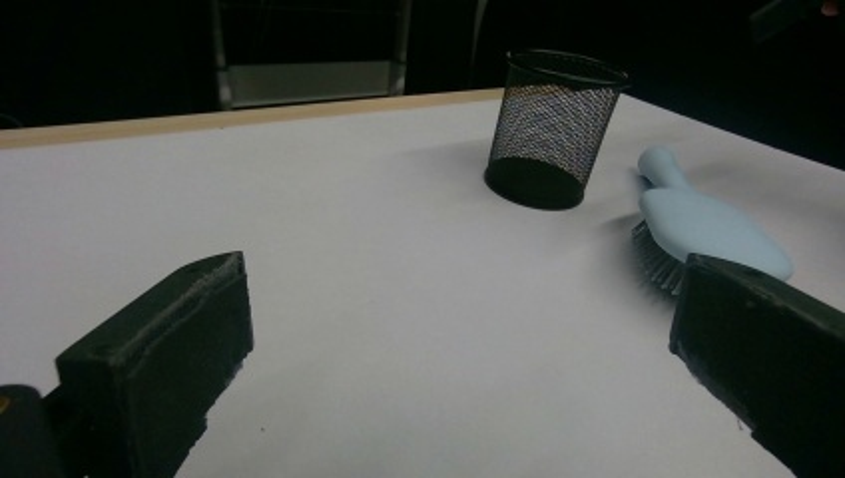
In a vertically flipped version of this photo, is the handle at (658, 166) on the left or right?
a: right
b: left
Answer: a
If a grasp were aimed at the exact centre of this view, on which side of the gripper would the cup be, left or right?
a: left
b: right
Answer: b
